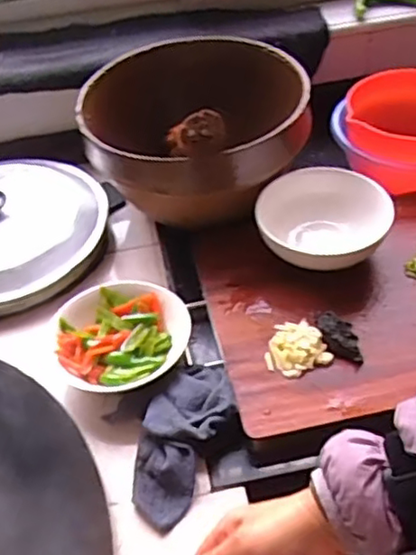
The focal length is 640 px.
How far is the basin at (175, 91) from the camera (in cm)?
82.2
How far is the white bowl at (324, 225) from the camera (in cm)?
73.2
